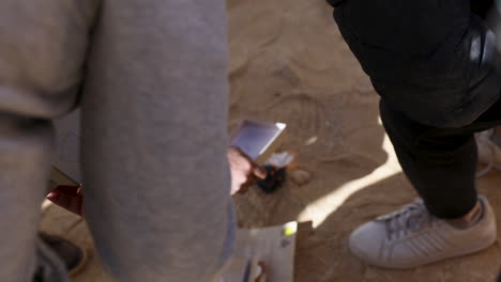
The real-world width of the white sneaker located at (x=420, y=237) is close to 0.12 meters.
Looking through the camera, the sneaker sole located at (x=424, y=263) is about 1.38 meters away.
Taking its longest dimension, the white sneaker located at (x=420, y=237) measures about 0.27 meters.
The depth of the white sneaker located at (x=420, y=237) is 1.35 meters.
